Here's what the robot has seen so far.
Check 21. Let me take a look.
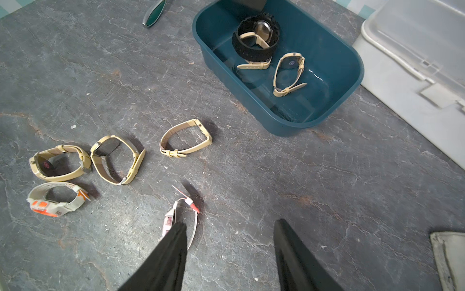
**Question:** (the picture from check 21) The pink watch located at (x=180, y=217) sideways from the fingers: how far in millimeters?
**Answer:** 68 left

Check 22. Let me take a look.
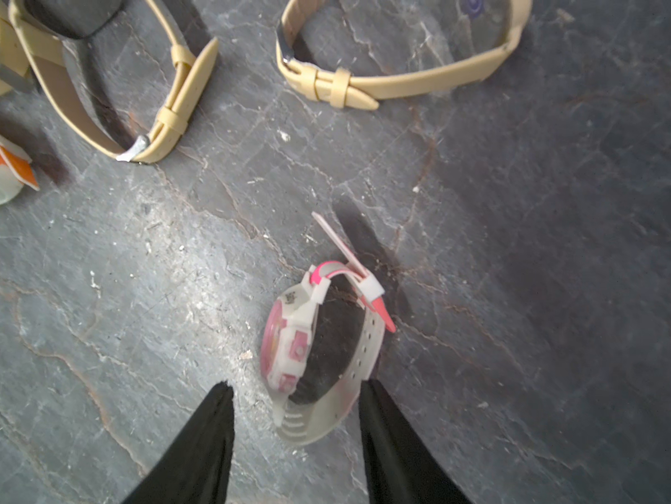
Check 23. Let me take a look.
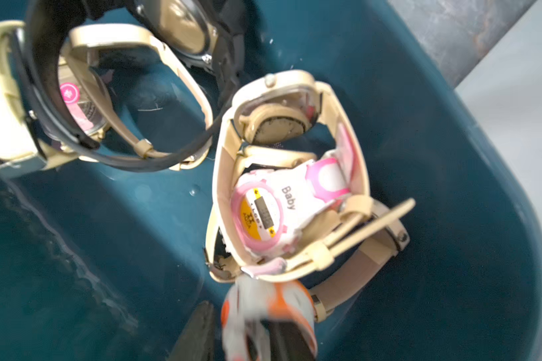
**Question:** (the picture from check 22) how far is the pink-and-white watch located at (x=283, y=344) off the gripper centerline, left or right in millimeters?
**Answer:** 4 left

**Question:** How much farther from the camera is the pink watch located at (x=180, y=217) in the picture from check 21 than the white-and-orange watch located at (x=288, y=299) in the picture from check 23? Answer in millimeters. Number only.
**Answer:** 147

